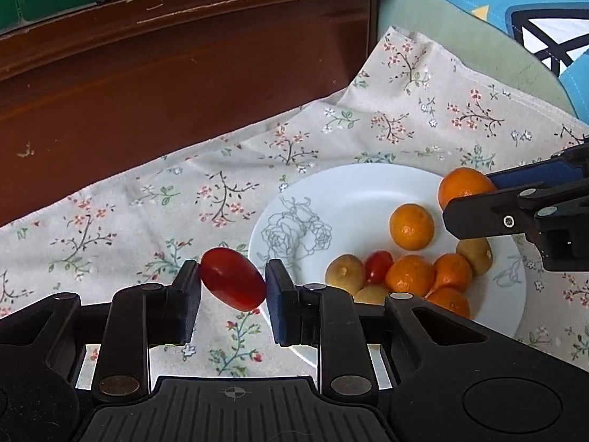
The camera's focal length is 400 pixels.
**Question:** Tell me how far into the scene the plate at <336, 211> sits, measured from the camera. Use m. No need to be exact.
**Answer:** 0.31 meters

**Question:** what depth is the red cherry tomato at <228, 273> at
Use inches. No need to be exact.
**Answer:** 6 inches

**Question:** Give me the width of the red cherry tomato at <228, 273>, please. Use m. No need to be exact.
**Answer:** 0.02 meters

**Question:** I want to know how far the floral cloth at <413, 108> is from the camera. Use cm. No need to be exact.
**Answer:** 40 centimeters

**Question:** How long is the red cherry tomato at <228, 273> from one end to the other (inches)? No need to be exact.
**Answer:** 1 inch

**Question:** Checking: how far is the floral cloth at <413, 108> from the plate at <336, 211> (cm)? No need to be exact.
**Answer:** 18 centimeters

